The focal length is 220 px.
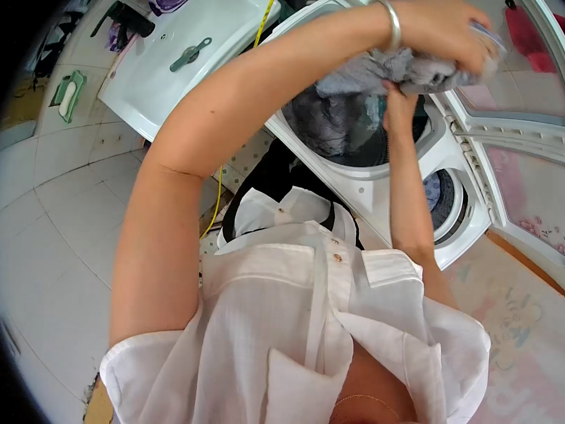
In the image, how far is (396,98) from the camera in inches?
11.28

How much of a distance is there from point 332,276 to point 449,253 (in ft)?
1.84

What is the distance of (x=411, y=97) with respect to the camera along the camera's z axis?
0.938 ft

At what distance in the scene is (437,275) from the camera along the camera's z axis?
10.01 inches

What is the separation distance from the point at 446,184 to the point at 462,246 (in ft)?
0.81

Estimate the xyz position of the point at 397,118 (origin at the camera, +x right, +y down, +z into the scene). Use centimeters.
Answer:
(18.6, -16.1, 30.2)

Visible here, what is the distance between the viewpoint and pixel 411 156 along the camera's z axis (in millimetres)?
310

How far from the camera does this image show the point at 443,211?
62.8 cm

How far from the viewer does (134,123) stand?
18.71 inches

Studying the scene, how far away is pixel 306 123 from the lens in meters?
0.80

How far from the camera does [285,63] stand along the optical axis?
4.67 inches

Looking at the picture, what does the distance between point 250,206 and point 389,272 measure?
0.951ft

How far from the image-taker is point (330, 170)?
0.47m

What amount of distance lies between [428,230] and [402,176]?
10.4 centimetres

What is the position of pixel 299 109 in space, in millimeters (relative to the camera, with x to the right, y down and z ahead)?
(54, -396, 774)

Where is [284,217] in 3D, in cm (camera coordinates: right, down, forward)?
(0.4, 0.9, 37.4)

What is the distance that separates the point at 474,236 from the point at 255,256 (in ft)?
2.23
